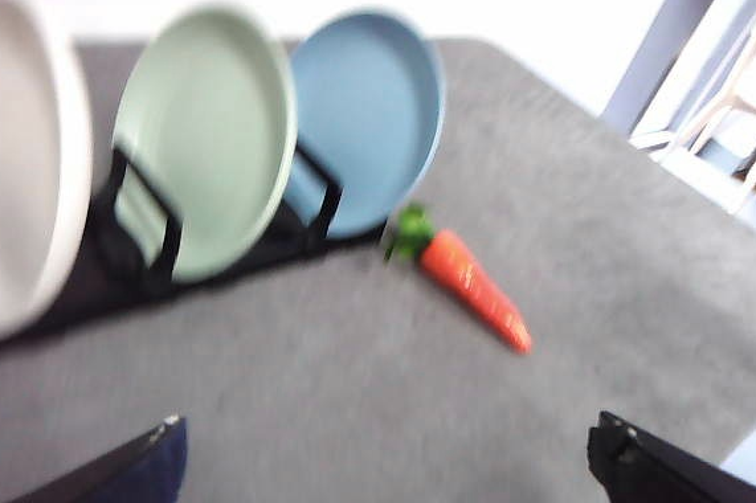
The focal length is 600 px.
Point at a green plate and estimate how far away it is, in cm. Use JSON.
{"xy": [207, 113], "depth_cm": 48.4}
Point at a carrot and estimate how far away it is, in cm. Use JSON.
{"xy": [440, 253], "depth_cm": 58.0}
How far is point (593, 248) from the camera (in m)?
0.722
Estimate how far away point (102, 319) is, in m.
0.447
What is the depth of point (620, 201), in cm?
82.7
